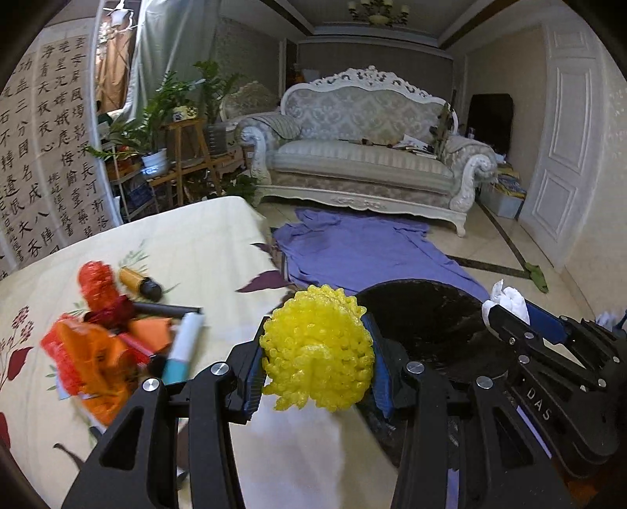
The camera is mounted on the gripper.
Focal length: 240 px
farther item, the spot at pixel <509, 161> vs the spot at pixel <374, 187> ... the spot at pixel <509, 161>
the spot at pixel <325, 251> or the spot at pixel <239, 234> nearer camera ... the spot at pixel <239, 234>
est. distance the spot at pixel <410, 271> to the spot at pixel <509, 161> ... 243cm
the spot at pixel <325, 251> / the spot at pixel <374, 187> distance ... 59cm
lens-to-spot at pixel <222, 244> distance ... 29cm
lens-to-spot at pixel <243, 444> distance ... 11cm
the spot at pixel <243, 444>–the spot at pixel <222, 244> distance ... 23cm
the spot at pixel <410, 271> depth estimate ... 122cm
